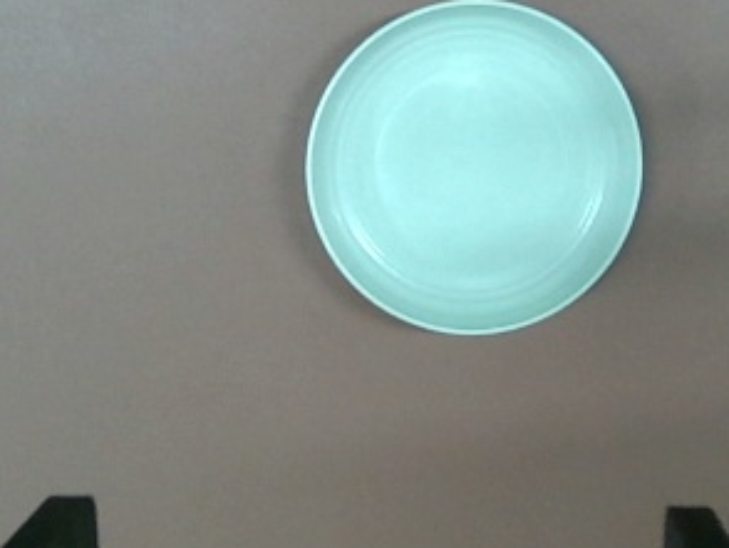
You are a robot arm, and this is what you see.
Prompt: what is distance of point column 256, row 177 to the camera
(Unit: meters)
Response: roughly 0.549 meters

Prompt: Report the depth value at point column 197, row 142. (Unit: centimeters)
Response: roughly 54.6 centimeters

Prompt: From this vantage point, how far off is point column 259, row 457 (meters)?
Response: roughly 0.586 meters

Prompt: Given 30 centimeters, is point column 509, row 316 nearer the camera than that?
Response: nope

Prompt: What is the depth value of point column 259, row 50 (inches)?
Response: roughly 20.9 inches

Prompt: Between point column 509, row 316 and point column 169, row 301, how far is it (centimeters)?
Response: roughly 19.5 centimeters

